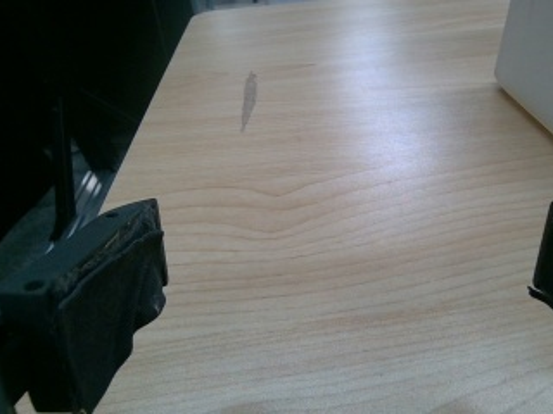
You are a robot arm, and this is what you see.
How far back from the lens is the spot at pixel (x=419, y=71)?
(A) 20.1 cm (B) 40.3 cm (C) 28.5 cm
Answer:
(C)
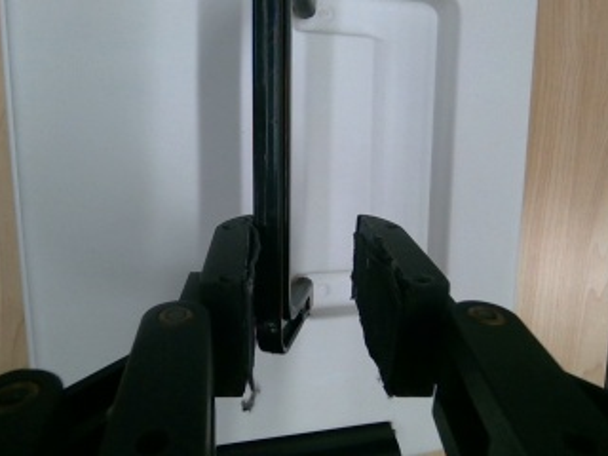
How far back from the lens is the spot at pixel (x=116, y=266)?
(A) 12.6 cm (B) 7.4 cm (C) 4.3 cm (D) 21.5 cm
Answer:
(A)
